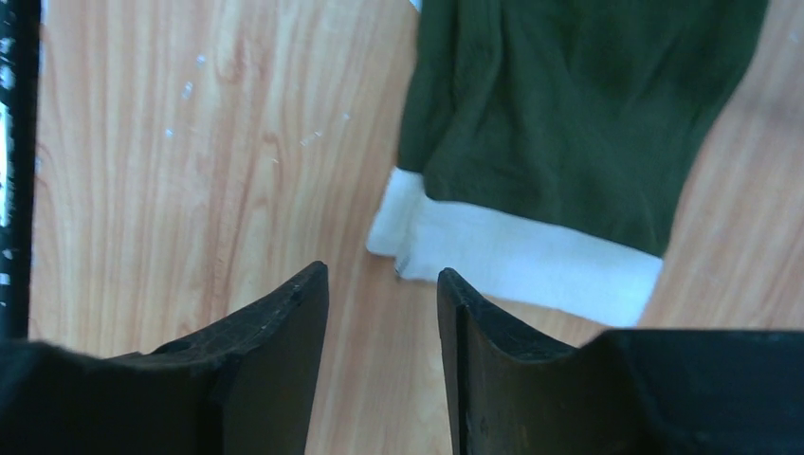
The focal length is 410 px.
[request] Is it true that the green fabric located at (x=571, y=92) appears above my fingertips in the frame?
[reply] Yes.
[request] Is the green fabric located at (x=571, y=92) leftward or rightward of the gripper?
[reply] My answer: right.
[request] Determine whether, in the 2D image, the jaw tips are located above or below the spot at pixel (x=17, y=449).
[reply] In the 2D image, the jaw tips are above the spot at pixel (x=17, y=449).
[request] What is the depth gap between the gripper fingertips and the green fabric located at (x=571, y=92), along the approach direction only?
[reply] Around 6.7 centimeters forward.
